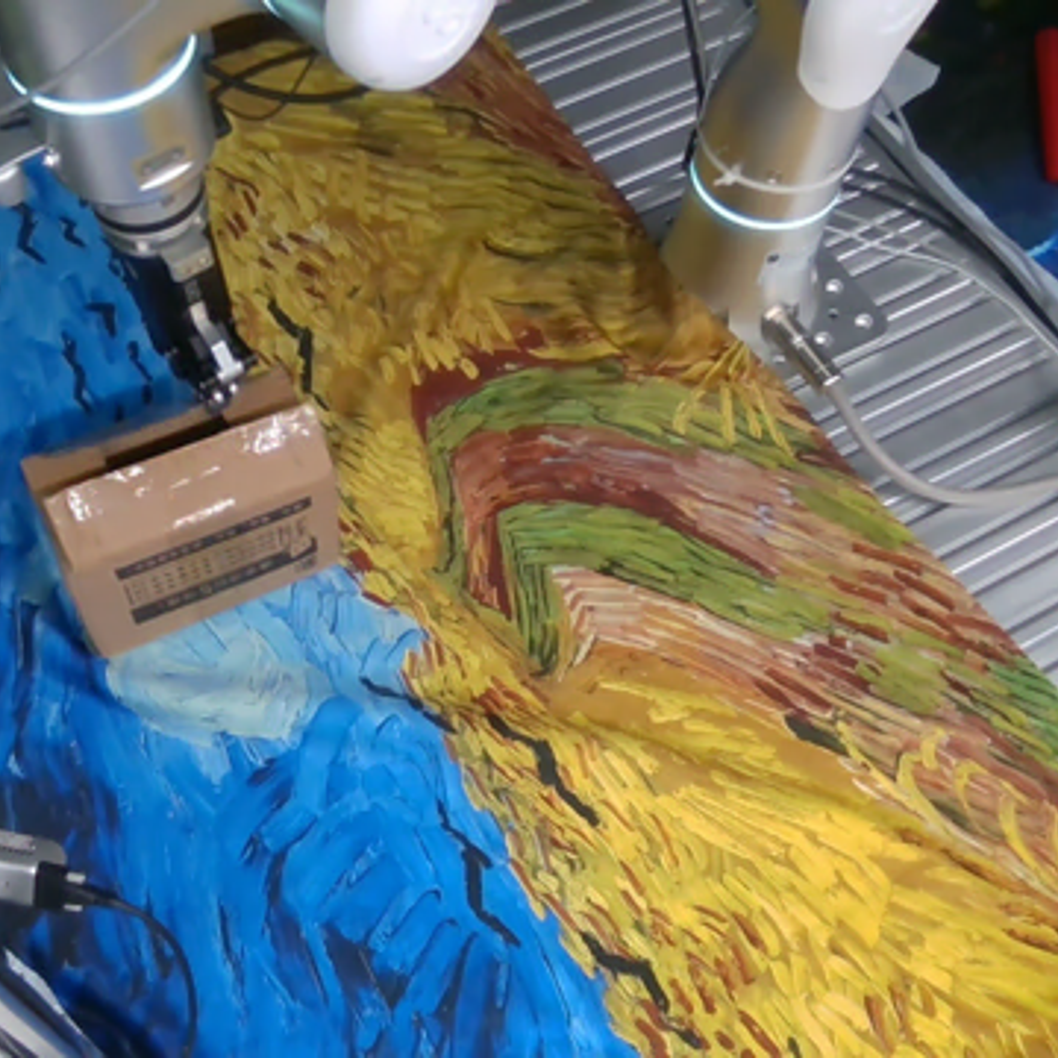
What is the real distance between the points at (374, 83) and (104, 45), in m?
0.135
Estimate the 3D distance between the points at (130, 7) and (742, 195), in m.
0.581
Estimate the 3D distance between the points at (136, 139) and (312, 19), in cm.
13.2
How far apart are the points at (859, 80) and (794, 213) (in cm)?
13.4
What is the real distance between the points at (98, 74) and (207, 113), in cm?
8.9
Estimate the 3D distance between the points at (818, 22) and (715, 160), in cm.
18.0
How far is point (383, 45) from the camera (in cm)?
62.9
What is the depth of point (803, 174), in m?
1.045
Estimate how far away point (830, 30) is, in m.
0.906
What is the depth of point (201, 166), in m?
0.763
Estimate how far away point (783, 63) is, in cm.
96.4
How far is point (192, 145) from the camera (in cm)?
74.7
